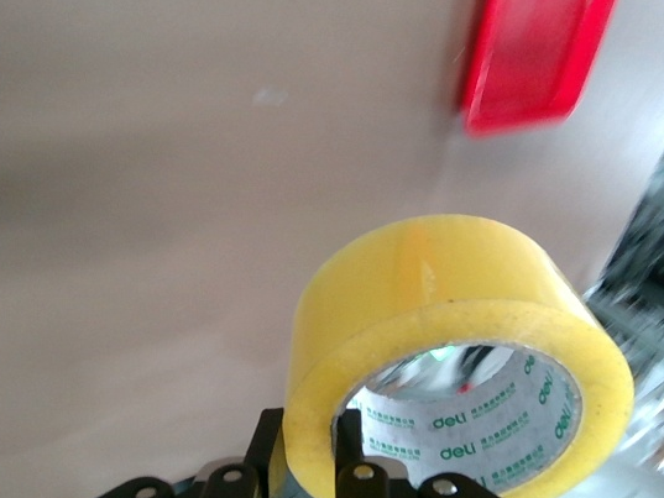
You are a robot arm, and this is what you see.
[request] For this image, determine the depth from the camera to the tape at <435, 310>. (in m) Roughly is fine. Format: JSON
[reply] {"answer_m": 0.12}
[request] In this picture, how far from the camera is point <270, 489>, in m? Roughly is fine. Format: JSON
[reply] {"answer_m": 0.13}
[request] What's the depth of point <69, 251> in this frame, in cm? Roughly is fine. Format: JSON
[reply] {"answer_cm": 48}
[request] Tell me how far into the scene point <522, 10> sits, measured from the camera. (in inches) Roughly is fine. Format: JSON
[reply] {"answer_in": 25}
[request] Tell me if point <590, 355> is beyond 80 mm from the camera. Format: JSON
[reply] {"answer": true}
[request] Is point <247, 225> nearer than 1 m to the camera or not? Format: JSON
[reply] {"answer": true}
